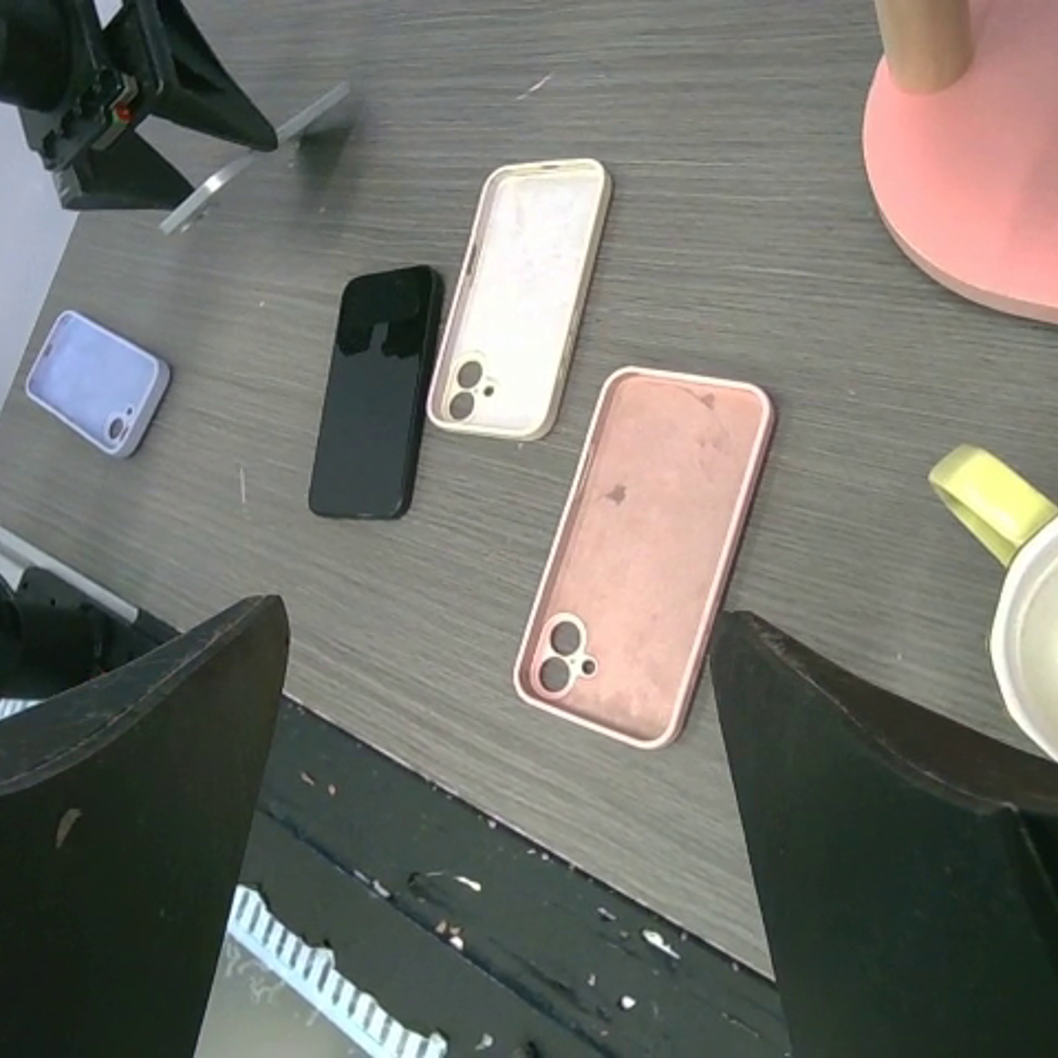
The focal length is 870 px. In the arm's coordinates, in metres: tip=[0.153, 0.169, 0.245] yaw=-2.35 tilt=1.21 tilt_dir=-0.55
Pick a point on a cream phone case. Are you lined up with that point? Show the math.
Cream phone case: at (519, 298)
Going straight down, the gripper lands at: (811, 710)
Gap right in the image ~ -0.130 m
Gap up in the image ~ 0.219 m
Image right, in the arm's axes = (cos(yaw), sin(yaw)) = (cos(-2.35), sin(-2.35)) = (-0.703, -0.711)
Image up, in the arm's axes = (-sin(yaw), cos(yaw)) = (0.711, -0.703)
Move = gap right * image right + gap up * image up = -0.130 * (-0.703, -0.711) + 0.219 * (0.711, -0.703) = (0.247, -0.062) m
New position = tip + move = (0.153, 0.169) + (0.247, -0.062) = (0.400, 0.107) m
Distance to move = sqrt(0.247**2 + (-0.062)**2) = 0.255 m
Lined up (within 0.02 m)? 0.255 >= 0.02, so no
